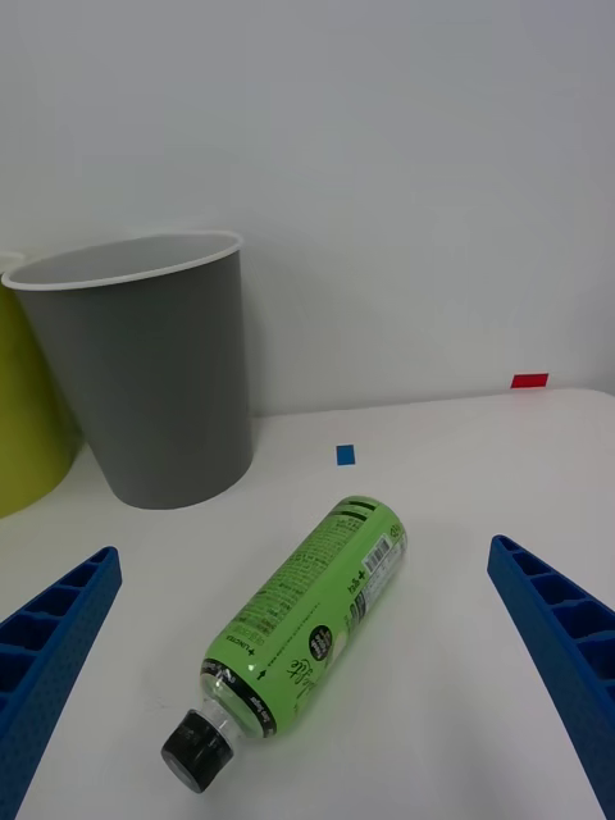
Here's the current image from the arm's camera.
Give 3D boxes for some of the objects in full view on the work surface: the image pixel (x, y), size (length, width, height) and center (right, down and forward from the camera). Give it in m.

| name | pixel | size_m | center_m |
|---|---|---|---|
| green bottle | [260, 672] | [0.201, 0.052, 0.064] | [-0.002, 0.141, 0.314] |

